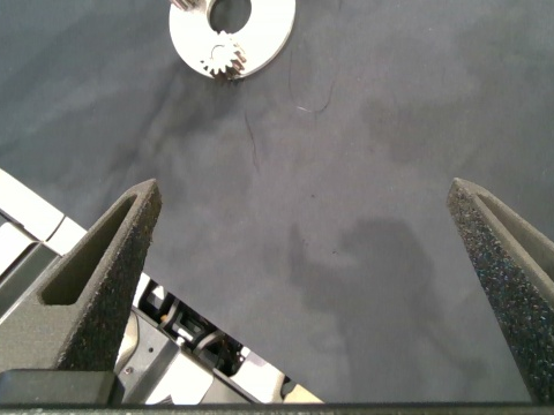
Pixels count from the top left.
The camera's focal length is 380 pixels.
camera depth of the spot at (9, 166) = 0.461 meters.
deeper object, the spot at (187, 114) vs the spot at (534, 377) = The spot at (187, 114).
depth of the spot at (358, 163) = 0.358 meters.
the spot at (134, 347) camera range = 0.456 meters.
the spot at (17, 48) vs the spot at (431, 194) nearer = The spot at (431, 194).
Euclidean distance the spot at (187, 114) to the spot at (17, 48) = 0.260 meters.
line length the spot at (534, 377) to the spot at (134, 347) = 0.459 meters.
